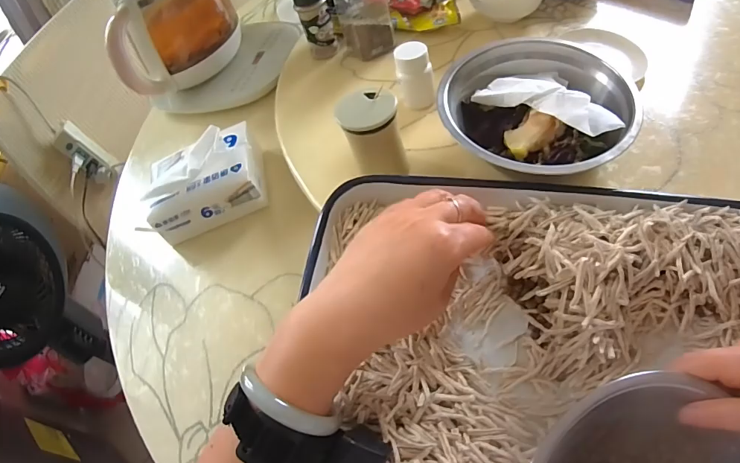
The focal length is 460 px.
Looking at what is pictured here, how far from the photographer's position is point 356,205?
14.89 inches

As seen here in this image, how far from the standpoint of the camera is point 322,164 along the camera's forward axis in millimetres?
450

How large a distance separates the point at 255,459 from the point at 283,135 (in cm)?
34.2

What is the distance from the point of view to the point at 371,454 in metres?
0.256

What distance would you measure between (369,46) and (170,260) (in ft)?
1.099

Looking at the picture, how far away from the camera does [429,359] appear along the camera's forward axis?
1.026 feet

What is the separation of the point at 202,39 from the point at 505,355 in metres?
0.544

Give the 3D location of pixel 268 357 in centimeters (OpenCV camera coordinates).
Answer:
(-6.2, 7.4, 26.2)

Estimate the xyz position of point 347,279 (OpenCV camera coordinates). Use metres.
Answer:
(-0.013, 0.027, 0.262)

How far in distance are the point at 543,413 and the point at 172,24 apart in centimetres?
62.6

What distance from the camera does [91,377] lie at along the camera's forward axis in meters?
1.025

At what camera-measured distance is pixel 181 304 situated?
0.443 meters

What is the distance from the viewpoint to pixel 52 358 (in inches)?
36.67

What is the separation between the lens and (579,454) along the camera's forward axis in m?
0.249

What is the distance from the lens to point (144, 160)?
1.969 feet

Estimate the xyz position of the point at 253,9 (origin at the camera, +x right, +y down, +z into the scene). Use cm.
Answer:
(-22.4, -39.9, 74.7)
